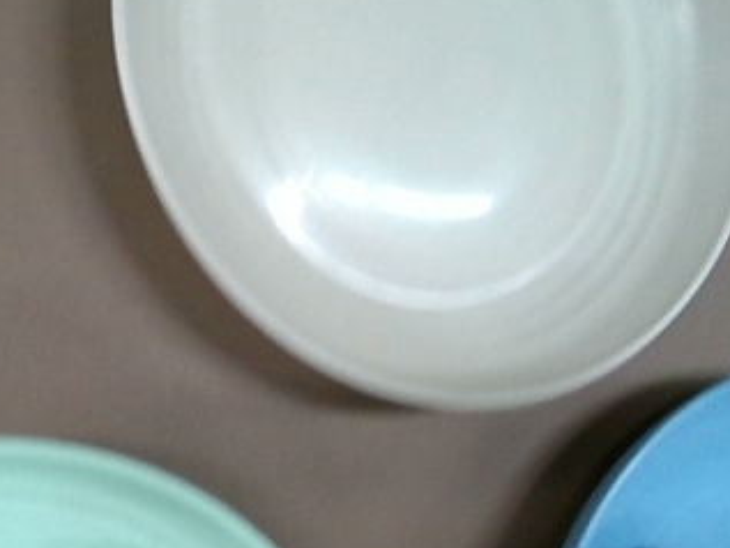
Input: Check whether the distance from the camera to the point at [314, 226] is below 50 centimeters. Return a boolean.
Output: true
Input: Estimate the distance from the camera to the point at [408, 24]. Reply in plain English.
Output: From the lens, the point at [408, 24] is about 26.7 centimeters away.
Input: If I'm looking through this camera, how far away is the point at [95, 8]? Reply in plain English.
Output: In this image, the depth of the point at [95, 8] is roughly 23.2 centimeters.
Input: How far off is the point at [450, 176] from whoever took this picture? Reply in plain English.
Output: Judging by eye, the point at [450, 176] is 26.7 centimeters from the camera.
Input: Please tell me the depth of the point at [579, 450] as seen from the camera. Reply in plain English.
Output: The depth at the point at [579, 450] is 28.1 centimeters.
